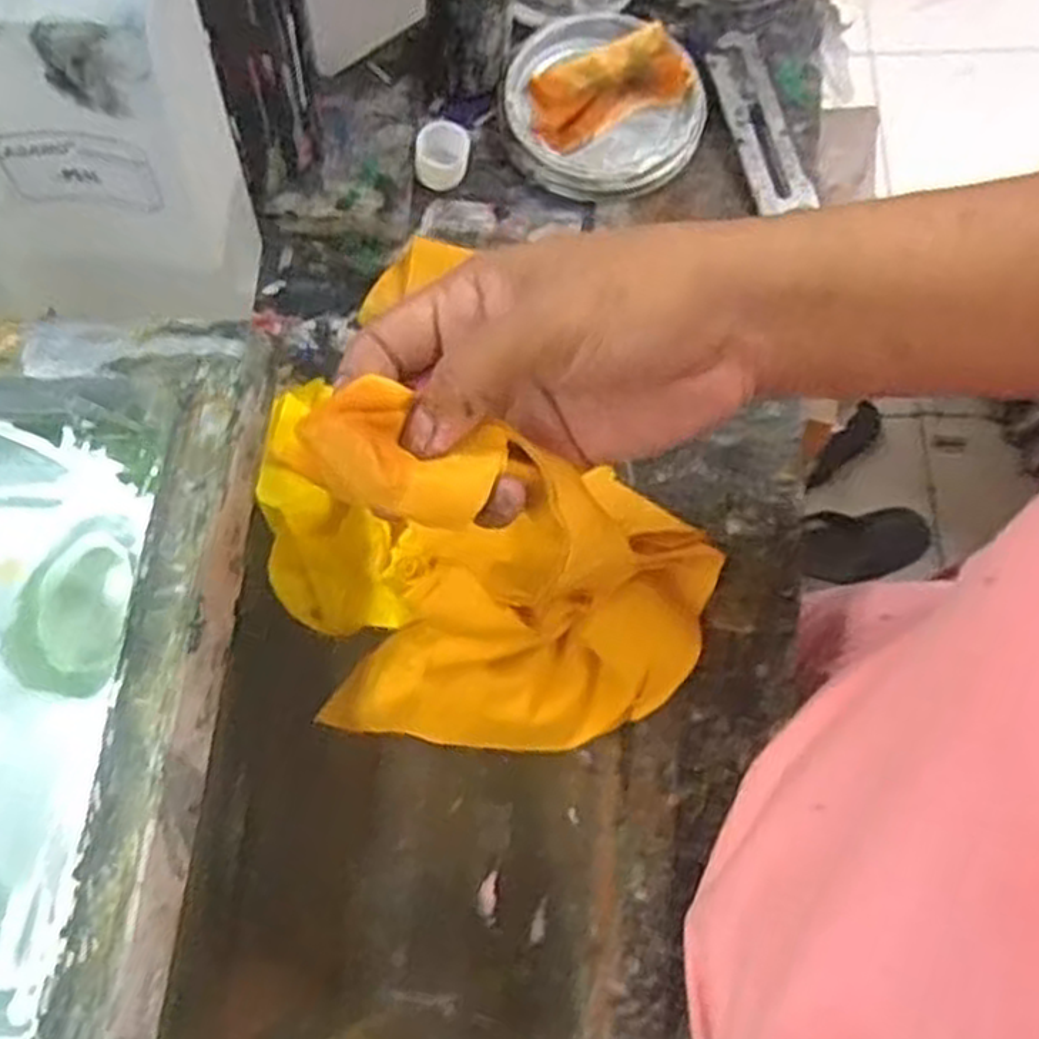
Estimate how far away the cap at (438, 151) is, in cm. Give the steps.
Endpoints: (442, 118), (442, 194)
True span ≈ 3.8 cm
Apparent span = 194 − 118 = 76 px
Focal length ≈ 1000 px
Depth = focal length × true span / apparent span = 1000 × 3.8 / 76 = 50.0 cm
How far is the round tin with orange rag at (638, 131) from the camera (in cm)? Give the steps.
Endpoints: (501, 108), (707, 108)
True span ≈ 10.4 cm
Apparent span = 707 − 501 = 206 px
Depth = focal length × true span / apparent span = 1000 × 10.4 / 206 = 50.5 cm
